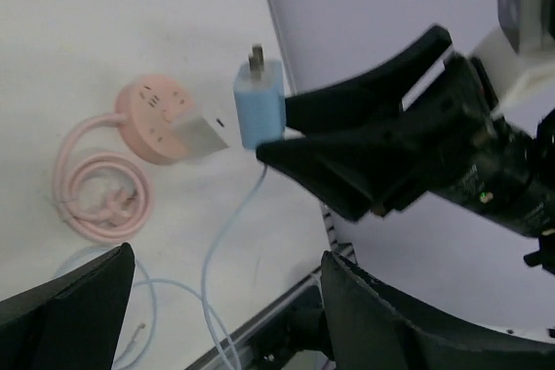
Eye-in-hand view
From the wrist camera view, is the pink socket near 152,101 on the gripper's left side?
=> yes
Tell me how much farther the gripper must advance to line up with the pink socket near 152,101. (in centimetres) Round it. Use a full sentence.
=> The approach depth from the fingertips to the pink socket near 152,101 is about 29 cm.
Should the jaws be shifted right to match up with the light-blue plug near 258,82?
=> yes
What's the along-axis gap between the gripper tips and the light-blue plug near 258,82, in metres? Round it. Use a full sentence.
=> Depth-wise, along the approach, the light-blue plug near 258,82 lies in front of the fingers by 0.12 m.
